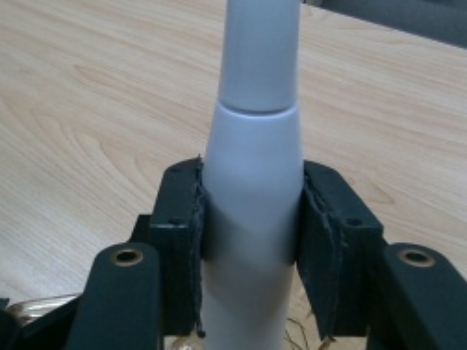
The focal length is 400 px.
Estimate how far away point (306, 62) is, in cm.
32.8
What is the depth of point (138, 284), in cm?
6.3
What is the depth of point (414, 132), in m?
0.279
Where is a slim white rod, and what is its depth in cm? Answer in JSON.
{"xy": [254, 147], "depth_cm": 8.4}
